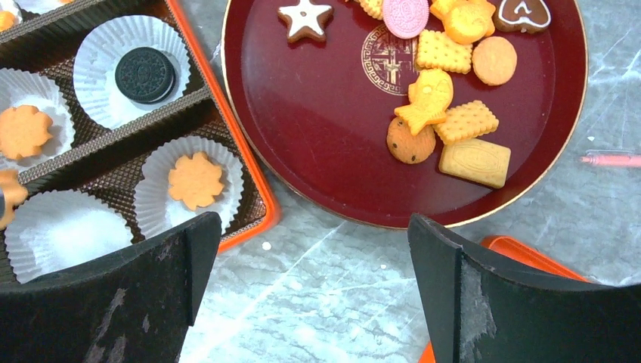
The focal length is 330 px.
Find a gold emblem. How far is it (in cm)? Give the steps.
Location: (388, 52)
Endpoints: (378, 88), (399, 38)
Size in pixels = √((399 - 378)² + (88 - 38)²) = 54 px
Real size ≈ 4.9 cm
Distance = focal length × real size / size in pixels = 330 × 4.9 / 54 = 29.9 cm
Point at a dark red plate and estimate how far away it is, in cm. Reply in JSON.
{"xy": [317, 92], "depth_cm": 28.4}
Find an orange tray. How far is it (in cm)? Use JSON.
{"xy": [503, 245], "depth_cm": 27.2}
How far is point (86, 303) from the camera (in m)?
0.07
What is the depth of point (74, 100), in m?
0.27
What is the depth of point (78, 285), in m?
0.07
